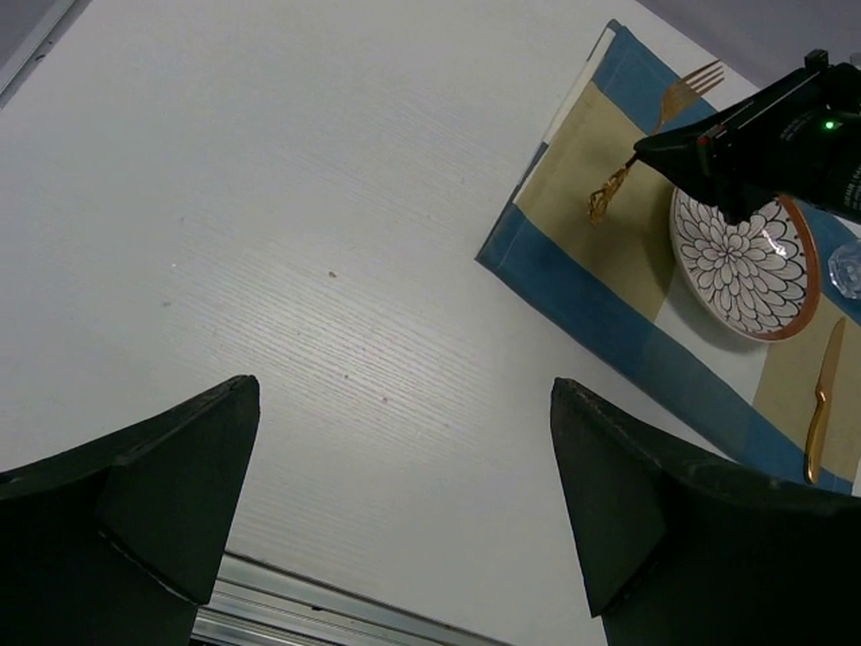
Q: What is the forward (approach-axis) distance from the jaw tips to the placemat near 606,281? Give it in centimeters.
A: 27.0 centimeters
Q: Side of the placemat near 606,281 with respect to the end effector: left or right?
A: right
